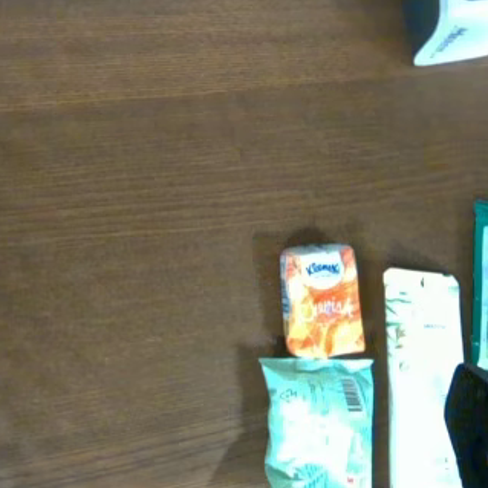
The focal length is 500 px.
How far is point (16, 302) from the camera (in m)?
0.35
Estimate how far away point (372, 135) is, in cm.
40.0
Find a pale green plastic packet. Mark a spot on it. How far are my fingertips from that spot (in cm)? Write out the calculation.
Where the fingertips would meet: at (200, 395), depth ~ 9.5 cm
Pale green plastic packet: at (320, 389), depth ~ 34.4 cm
Forward = object depth - fingertip depth = 34.4 - 9.5 = 24.9 cm
Right of the fingertips ~ 8.1 cm
Down from the fingertips ~ 8.4 cm
Straight-line distance = sqrt(forward**2 + right**2 + down**2) = sqrt(24.9**2 + 8.1**2 + 8.4**2) = 27.5 cm
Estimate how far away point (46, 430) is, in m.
0.34
